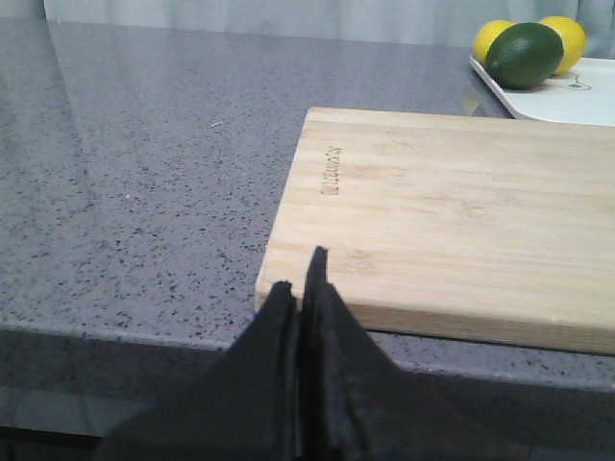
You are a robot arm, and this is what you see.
What's the camera's distance to the spot at (223, 206)?
Roughly 282 millimetres.

What's the camera's distance to the spot at (433, 127)?
Roughly 365 millimetres.

What's the camera's distance to the spot at (434, 412)?
Roughly 68 millimetres.

What's the camera's distance to the spot at (336, 387)?
Roughly 75 millimetres.

What's the camera's distance to the spot at (196, 318)?
Roughly 200 millimetres.

What's the camera's distance to the spot at (311, 131)?
Roughly 350 millimetres.

Give the depth of the spot at (466, 163) relative to the camera.
Roughly 310 millimetres from the viewpoint.

Tell me how far it is between the spot at (336, 387) and the spot at (433, 127).
Close to 318 millimetres.

